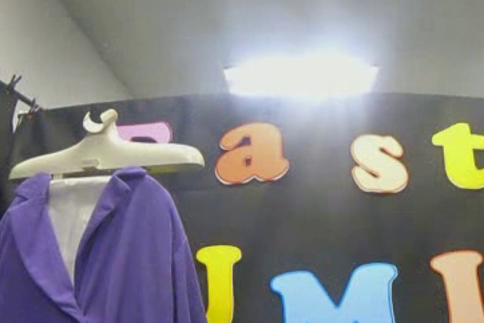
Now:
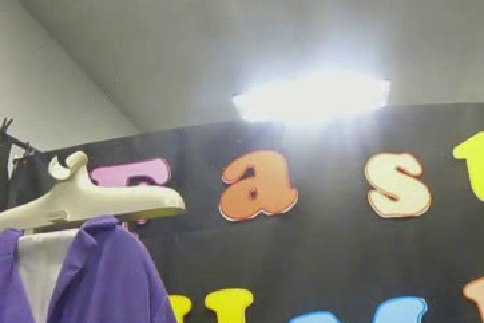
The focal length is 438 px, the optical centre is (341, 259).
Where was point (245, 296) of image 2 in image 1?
[234, 253]
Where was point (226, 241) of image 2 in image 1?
[219, 202]
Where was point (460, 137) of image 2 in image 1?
[440, 126]
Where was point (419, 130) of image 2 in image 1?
[403, 116]
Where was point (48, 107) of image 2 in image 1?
[53, 69]
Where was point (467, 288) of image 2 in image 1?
[434, 261]
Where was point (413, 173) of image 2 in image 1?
[395, 154]
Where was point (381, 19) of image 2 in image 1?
[378, 8]
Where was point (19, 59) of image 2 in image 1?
[25, 19]
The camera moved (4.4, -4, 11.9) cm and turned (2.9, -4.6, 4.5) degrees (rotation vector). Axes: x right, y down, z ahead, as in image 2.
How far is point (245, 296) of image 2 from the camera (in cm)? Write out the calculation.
Match in image 1: (234, 253)
Lens distortion: too large to triangulate
Estimated depth ~ 111.0 cm
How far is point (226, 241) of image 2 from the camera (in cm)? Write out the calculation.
Match in image 1: (219, 202)
Lens distortion: too large to triangulate
Estimated depth ~ 116.7 cm
